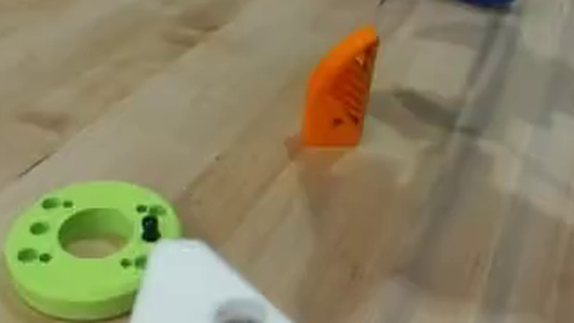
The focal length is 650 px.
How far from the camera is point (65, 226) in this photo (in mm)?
360

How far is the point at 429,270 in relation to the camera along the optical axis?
1.241ft

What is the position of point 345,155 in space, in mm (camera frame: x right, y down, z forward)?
(41, -5, 457)

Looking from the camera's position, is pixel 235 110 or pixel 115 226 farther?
pixel 235 110

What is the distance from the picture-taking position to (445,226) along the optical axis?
40.8cm

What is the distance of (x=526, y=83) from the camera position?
0.561 metres

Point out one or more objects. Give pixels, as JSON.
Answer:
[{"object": "green ring disc", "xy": [86, 246]}]

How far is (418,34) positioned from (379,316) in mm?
340

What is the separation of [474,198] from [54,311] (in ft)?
0.871

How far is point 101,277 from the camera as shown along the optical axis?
1.086ft

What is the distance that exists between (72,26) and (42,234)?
0.850 feet

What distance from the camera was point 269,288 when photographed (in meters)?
0.359

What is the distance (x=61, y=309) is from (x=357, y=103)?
0.227m

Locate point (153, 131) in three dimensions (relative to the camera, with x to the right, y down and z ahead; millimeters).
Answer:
(-92, -21, 458)

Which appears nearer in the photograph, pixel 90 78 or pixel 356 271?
pixel 356 271

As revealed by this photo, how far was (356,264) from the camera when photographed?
0.378m

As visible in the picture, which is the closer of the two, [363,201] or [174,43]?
[363,201]

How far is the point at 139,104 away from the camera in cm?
48.1
